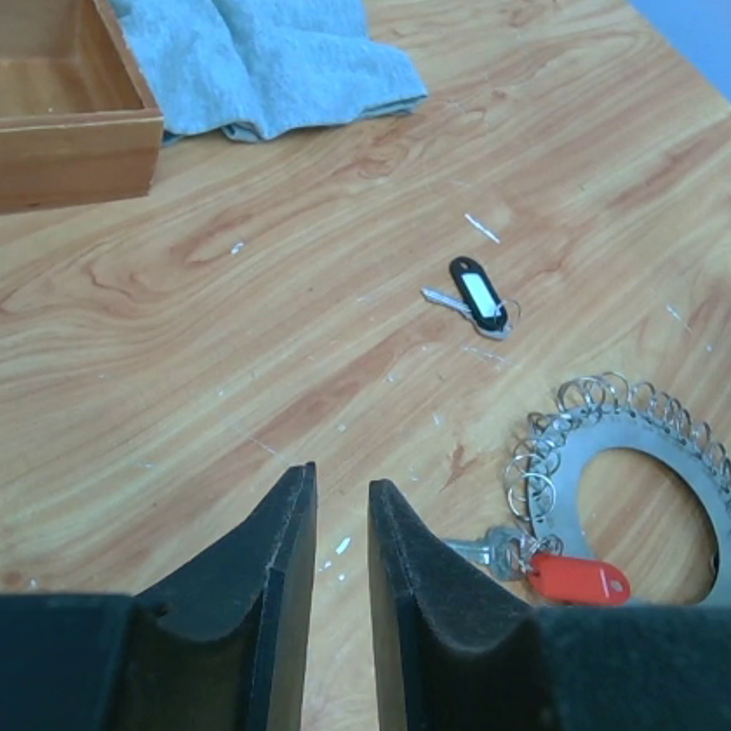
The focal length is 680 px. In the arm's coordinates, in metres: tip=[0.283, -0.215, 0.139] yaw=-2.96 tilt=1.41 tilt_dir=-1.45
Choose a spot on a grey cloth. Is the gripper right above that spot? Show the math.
Grey cloth: pixel (248, 58)
Spot straight below the gripper: (223, 613)
Error right in the image ≈ -0.024 m (measured in the arm's xy plane; from this camera angle, the point appears right of the landing spot)
Error up in the image ≈ 0.282 m
Image right, in the arm's axes = (cos(yaw), sin(yaw)) = (cos(-2.96), sin(-2.96)) = (-0.984, -0.181)
Image up, in the arm's axes = (-sin(yaw), cos(yaw)) = (0.181, -0.984)
Move = error right × image right + error up × image up = -0.024 × (-0.984, -0.181) + 0.282 × (0.181, -0.984) = (0.075, -0.273) m
Target = tip + move = (0.283, -0.215) + (0.075, -0.273) = (0.358, -0.488) m
Distance to move = √(0.075² + (-0.273)²) = 0.283 m
Lined up (within 0.02 m)? 0.283 ≥ 0.02, so no
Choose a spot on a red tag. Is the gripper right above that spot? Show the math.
Red tag: pixel (564, 578)
Spot straight below the gripper: (223, 613)
Error right in the image ≈ 0.148 m
Error up in the image ≈ 0.028 m
Image right, in the arm's axes = (cos(yaw), sin(yaw)) = (cos(-2.96), sin(-2.96)) = (-0.984, -0.181)
Image up, in the arm's axes = (-sin(yaw), cos(yaw)) = (0.181, -0.984)
Move = error right × image right + error up × image up = 0.148 × (-0.984, -0.181) + 0.028 × (0.181, -0.984) = (-0.141, -0.054) m
Target = tip + move = (0.283, -0.215) + (-0.141, -0.054) = (0.142, -0.269) m
Distance to move = √((-0.141)² + (-0.054)²) = 0.151 m
Lined up (within 0.02 m)? 0.151 ≥ 0.02, so no
